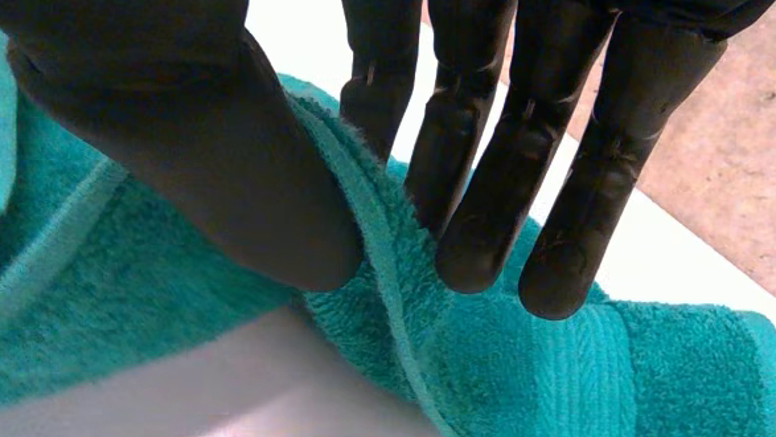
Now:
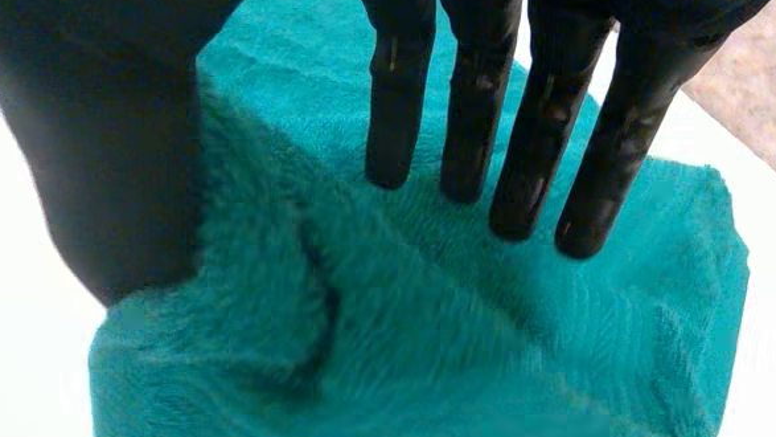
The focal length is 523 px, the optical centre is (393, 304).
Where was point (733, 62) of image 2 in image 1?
[741, 216]
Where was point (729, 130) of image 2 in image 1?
[742, 271]
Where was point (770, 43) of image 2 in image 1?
[771, 202]
